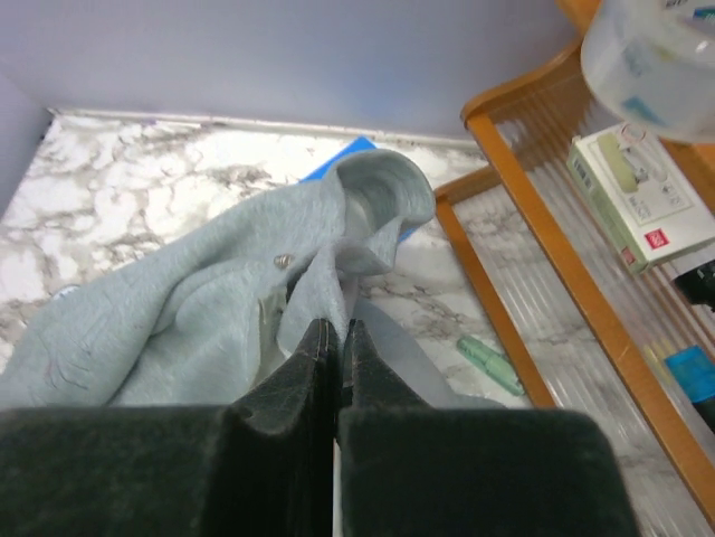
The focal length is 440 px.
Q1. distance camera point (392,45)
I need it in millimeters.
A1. It's about 469 millimeters away.

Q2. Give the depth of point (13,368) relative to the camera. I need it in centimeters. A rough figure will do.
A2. Approximately 49 centimeters.

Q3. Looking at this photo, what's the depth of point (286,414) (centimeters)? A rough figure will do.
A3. It's 7 centimeters away.

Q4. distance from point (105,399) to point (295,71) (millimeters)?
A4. That's roughly 436 millimeters.

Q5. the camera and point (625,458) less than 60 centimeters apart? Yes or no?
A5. yes

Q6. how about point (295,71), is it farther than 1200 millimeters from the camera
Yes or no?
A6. no

